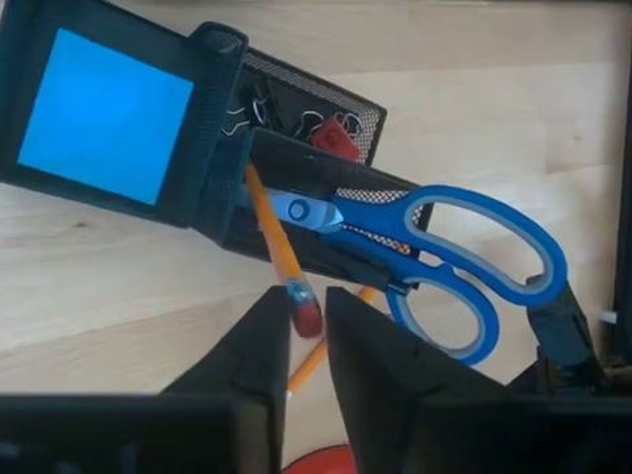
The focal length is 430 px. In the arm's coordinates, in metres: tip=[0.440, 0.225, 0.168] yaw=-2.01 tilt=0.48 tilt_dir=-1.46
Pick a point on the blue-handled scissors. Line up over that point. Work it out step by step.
Blue-handled scissors: pixel (456, 263)
Going straight down, the gripper lands at: (161, 240)
Error right in the picture ≈ 0.098 m
Error up in the picture ≈ 0.001 m
Picture right, in the arm's axes = (cos(yaw), sin(yaw)) = (cos(-2.01), sin(-2.01)) = (-0.425, -0.905)
Picture up, in the arm's axes = (-sin(yaw), cos(yaw)) = (0.905, -0.425)
Move = error right * picture right + error up * picture up = 0.098 * (-0.425, -0.905) + 0.001 * (0.905, -0.425) = (-0.041, -0.089) m
New position = tip + move = (0.440, 0.225) + (-0.041, -0.089) = (0.399, 0.136) m
Length of the move = sqrt((-0.041)^2 + (-0.089)^2) = 0.098 m
Already lined up (within 0.02 m)? 0.098 >= 0.02, so no
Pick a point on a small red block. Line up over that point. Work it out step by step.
Small red block: pixel (331, 132)
Going straight down, the gripper lands at: (161, 240)
Error right in the picture ≈ 0.107 m
Error up in the picture ≈ 0.069 m
Picture right, in the arm's axes = (cos(yaw), sin(yaw)) = (cos(-2.01), sin(-2.01)) = (-0.425, -0.905)
Picture up, in the arm's axes = (-sin(yaw), cos(yaw)) = (0.905, -0.425)
Move = error right * picture right + error up * picture up = 0.107 * (-0.425, -0.905) + 0.069 * (0.905, -0.425) = (0.017, -0.126) m
New position = tip + move = (0.440, 0.225) + (0.017, -0.126) = (0.457, 0.099) m
Length of the move = sqrt(0.017^2 + (-0.126)^2) = 0.127 m
Already lined up (within 0.02 m)? 0.127 >= 0.02, so no
